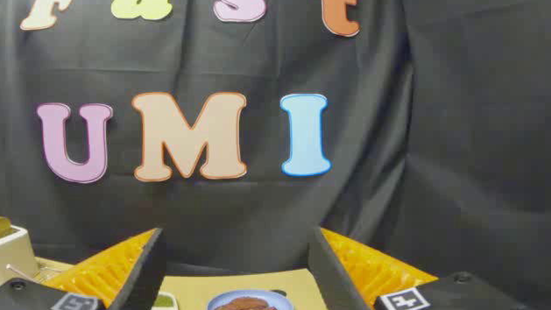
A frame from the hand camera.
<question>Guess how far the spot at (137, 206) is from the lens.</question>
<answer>850 millimetres.</answer>
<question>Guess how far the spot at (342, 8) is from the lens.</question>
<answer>969 millimetres.</answer>
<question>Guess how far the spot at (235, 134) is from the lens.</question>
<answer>907 millimetres.</answer>
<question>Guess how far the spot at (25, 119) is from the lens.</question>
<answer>734 millimetres.</answer>
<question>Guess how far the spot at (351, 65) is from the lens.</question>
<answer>986 millimetres.</answer>
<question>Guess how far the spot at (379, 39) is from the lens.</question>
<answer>982 millimetres.</answer>
